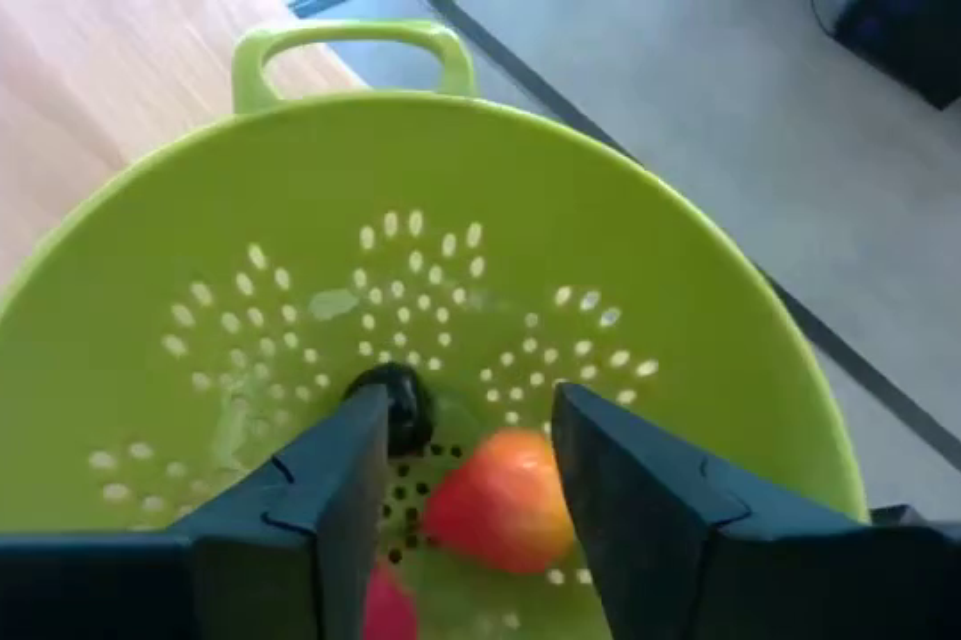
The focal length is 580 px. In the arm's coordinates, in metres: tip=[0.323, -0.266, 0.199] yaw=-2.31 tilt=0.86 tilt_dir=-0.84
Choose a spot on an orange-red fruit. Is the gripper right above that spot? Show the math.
Orange-red fruit: at (504, 502)
Where the gripper would land: (447, 473)
Error right in the image ≈ 0.012 m
Error up in the image ≈ -0.008 m
Image right, in the arm's axes = (cos(yaw), sin(yaw)) = (cos(-2.31), sin(-2.31)) = (-0.674, -0.739)
Image up, in the arm's axes = (-sin(yaw), cos(yaw)) = (0.739, -0.674)
Move = error right * image right + error up * image up = 0.012 * (-0.674, -0.739) + (-0.008) * (0.739, -0.674) = (-0.014, -0.003) m
New position = tip + move = (0.323, -0.266) + (-0.014, -0.003) = (0.309, -0.269) m
Distance to move = sqrt((-0.014)^2 + (-0.003)^2) = 0.014 m
Lined up (within 0.02 m)? 0.014 < 0.02, so yes
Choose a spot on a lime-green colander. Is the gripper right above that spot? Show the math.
Lime-green colander: at (394, 267)
Where the gripper would land: (447, 473)
Error right in the image ≈ -0.016 m
Error up in the image ≈ 0.052 m
Image right, in the arm's axes = (cos(yaw), sin(yaw)) = (cos(-2.31), sin(-2.31)) = (-0.674, -0.739)
Image up, in the arm's axes = (-sin(yaw), cos(yaw)) = (0.739, -0.674)
Move = error right * image right + error up * image up = -0.016 * (-0.674, -0.739) + 0.052 * (0.739, -0.674) = (0.049, -0.023) m
New position = tip + move = (0.323, -0.266) + (0.049, -0.023) = (0.372, -0.289) m
Distance to move = sqrt(0.049^2 + (-0.023)^2) = 0.054 m
Lined up (within 0.02 m)? 0.054 >= 0.02, so no
